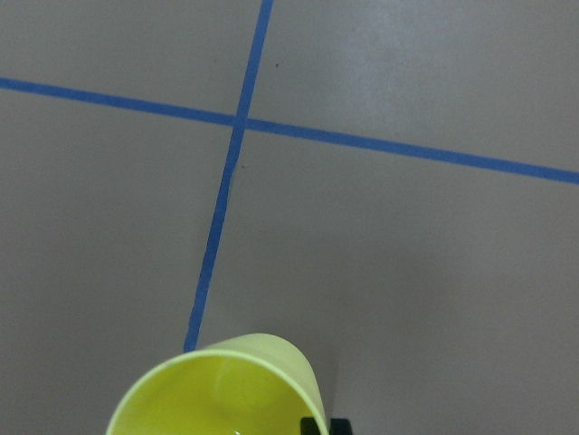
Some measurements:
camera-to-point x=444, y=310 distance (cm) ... 32.9
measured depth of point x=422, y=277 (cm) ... 33.3
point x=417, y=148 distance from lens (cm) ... 34.7
